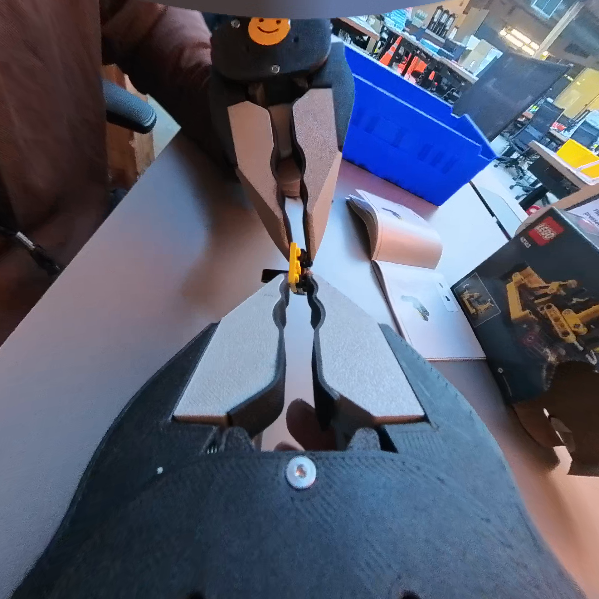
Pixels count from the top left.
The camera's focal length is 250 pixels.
How far from the camera would you say the spot at column 195, row 388 is? Reply in plain English. -> Its depth is about 71 mm.
which is deeper the spot at column 227, row 41 or the spot at column 524, row 148
Reply in plain English. -> The spot at column 524, row 148 is the more distant one.
Looking at this photo, would you say the brown sleeve seen at column 48, row 129 is nearer to the camera than the blue bin seen at column 405, row 136? Reply YES or NO. -> YES
Which object lies further away from the lens, the open instruction booklet seen at column 421, row 308 or the yellow plate seen at column 294, row 269? Reply in plain English. -> The open instruction booklet is farther.
need distance the blue bin seen at column 405, row 136 to the open instruction booklet seen at column 421, row 308
Reply in plain English. -> 275 mm or so.
Which one's nearer, the spot at column 598, row 293 or the spot at column 181, row 393? Reply in plain English. -> Going with the spot at column 181, row 393.
What depth would a depth sensor at the camera report for the spot at column 14, row 260? Reply in plain English. -> Roughly 191 mm.
Judging from the image, how far is the spot at column 227, row 41 from the brown sleeve seen at column 48, row 129? Reply in plain English. -> About 157 mm apart.
